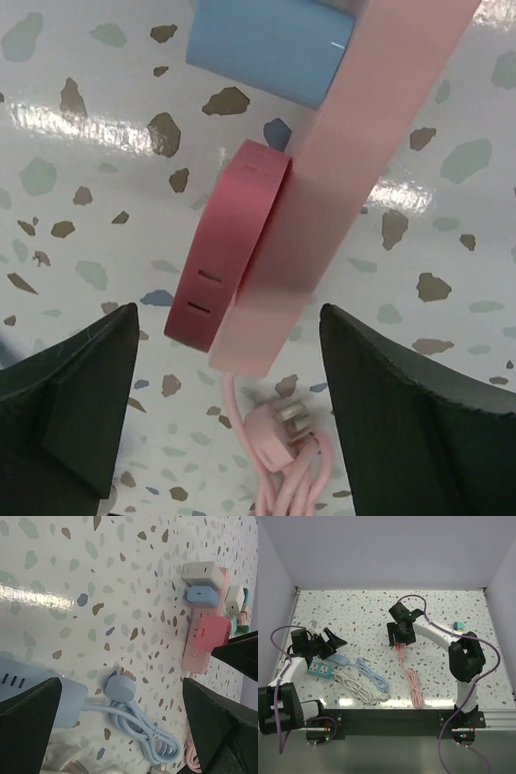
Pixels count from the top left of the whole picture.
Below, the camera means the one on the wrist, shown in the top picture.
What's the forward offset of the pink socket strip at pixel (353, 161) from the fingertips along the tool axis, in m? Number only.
0.029

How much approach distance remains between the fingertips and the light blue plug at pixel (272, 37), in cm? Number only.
4.2

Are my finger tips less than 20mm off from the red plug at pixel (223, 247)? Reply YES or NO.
NO

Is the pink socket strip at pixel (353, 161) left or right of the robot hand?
right

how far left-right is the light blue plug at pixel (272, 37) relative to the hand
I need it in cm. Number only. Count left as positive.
-1.3

